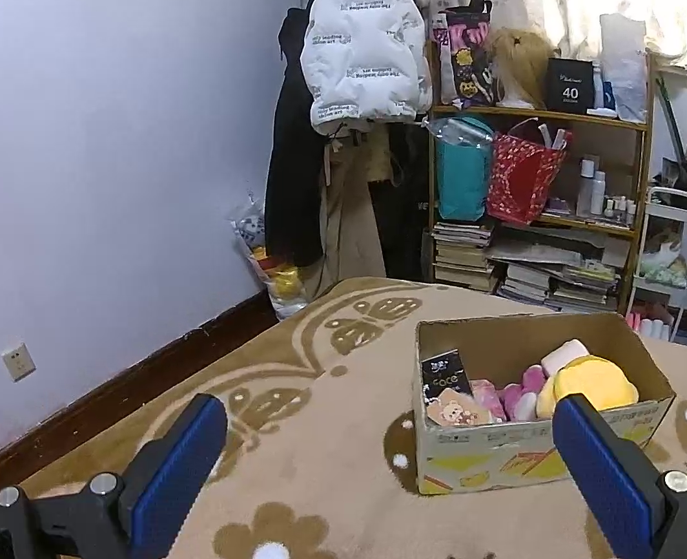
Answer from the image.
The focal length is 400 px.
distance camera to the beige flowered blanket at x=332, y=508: 33.6 centimetres.
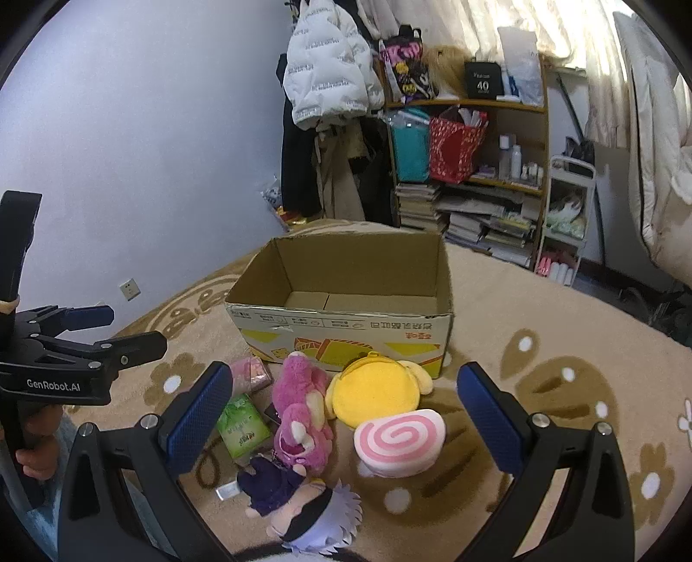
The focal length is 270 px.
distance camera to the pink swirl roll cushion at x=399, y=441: 19.8 centimetres.
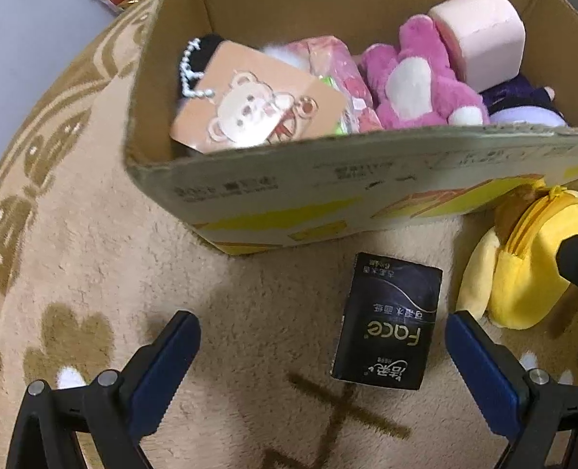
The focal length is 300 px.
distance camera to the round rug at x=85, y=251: 17.4 centimetres.
